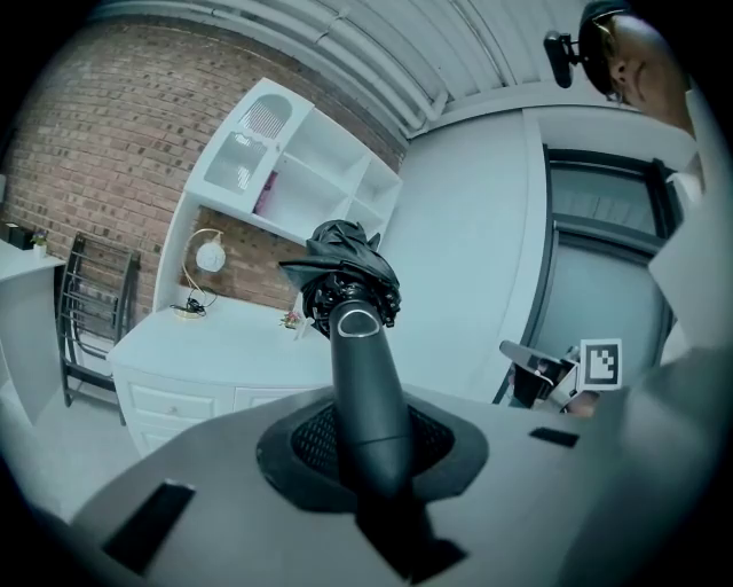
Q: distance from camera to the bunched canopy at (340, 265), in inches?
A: The camera is 4.7 inches from the bunched canopy at (340, 265).
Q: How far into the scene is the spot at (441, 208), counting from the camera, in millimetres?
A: Roughly 977 millimetres from the viewpoint.
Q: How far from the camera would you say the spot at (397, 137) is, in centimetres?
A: It's 127.7 centimetres away.
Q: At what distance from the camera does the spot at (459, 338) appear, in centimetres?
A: 73.6 centimetres, roughly.
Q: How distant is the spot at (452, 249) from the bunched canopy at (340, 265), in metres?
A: I'd say 0.925 metres.
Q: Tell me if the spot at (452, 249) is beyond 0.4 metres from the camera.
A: yep
